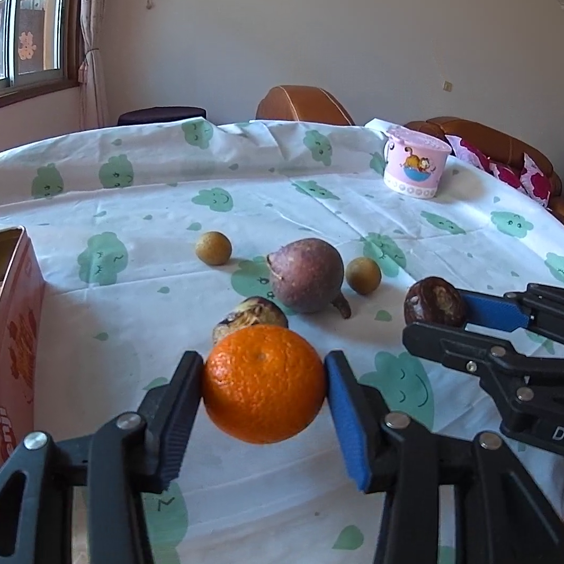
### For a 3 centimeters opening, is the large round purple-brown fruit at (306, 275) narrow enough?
no

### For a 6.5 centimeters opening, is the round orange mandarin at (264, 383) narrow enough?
yes

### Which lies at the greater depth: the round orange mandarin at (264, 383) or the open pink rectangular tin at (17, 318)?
That would be the open pink rectangular tin.

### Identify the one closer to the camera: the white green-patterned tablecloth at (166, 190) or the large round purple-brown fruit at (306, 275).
The large round purple-brown fruit, I think.

